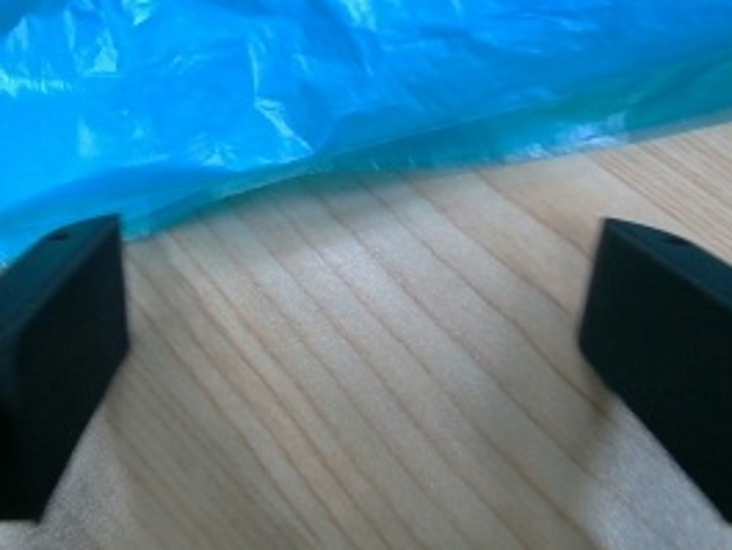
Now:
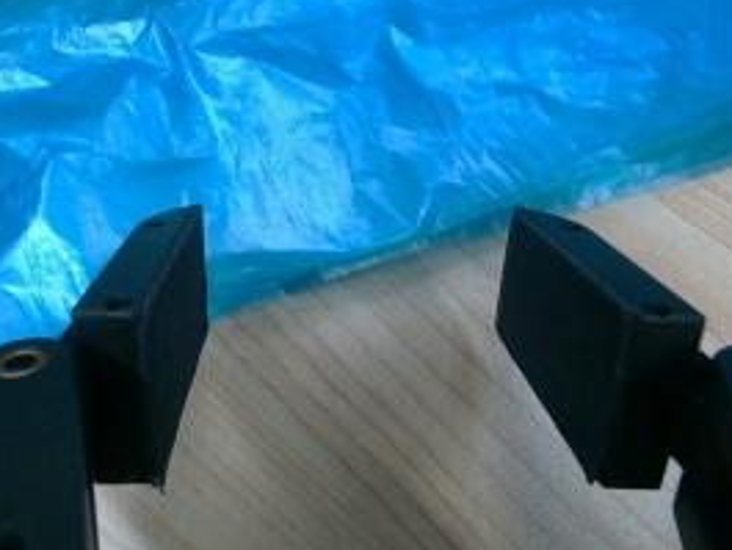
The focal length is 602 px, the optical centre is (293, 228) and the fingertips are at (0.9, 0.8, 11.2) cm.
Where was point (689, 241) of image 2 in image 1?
[622, 204]
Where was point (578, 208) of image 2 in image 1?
[505, 161]
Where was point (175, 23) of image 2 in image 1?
out of view
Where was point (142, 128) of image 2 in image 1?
[46, 47]
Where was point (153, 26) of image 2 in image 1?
out of view
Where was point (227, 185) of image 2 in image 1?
[126, 106]
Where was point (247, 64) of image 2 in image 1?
out of view
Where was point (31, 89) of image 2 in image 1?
out of view
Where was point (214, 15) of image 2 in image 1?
out of view
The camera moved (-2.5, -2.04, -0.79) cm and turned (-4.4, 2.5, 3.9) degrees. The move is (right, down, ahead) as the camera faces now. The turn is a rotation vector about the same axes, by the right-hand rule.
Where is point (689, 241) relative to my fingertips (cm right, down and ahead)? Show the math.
In image 1: (622, 204)
Lens distortion: small
Without the rotation = (622, 204) rotated by (4.4, -2.5, -3.9) degrees = (587, 137)
Disparity in y = 137 − 241 = -104 px
Pixels from centre = 137 − 228 = -91 px
Depth = (focal length × move down − pixels from centre × move ahead) ÷ disparity = (602 × (-2.04) − (-91) × (-0.79)) ÷ (-104) = (-1228.08 − 71.89) ÷ (-104) = -1299.97 ÷ (-104) = 12.5 cm
Right of the camera = (x − centre x) × depth ÷ focal length = (689 − 293) × 12.5 ÷ 602 = 8.2 cm
Down from the camera = (y − centre y) × depth ÷ focal length = (241 − 228) × 12.5 ÷ 602 = 0.3 cm
From the fingertips = (right, down, depth) − fingertips = (8.2, 0.3, 12.5) − (0.9, 0.8, 11.2) = (7.3, -0.5, 1.3) cm
If I closed now, would that point be between the fingertips? no
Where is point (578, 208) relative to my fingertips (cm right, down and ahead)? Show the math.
In image 1: (505, 161)
Lens distortion: small
Without the rotation = (505, 161) rotated by (4.4, -2.5, -3.9) degrees = (472, 102)
Disparity in x = 472 − 578 = -106 px
Pixels from centre = 472 − 293 = 179 px
Depth = (focal length × move right − pixels from centre × move ahead) ÷ disparity = (602 × (-2.5) − 179 × (-0.79)) ÷ (-106) = (-1505 − (-141.41)) ÷ (-106) = -1363.59 ÷ (-106) = 12.9 cm
Right of the camera = (x − centre x) × depth ÷ focal length = (578 − 293) × 12.9 ÷ 602 = 6.1 cm
Down from the camera = (y − centre y) × depth ÷ focal length = (208 − 228) × 12.9 ÷ 602 = -0.4 cm
From the fingertips = (right, down, depth) − fingertips = (6.1, -0.4, 12.9) − (0.9, 0.8, 11.2) = (5.2, -1.2, 1.7) cm
If I closed now, would that point be between the fingertips? no
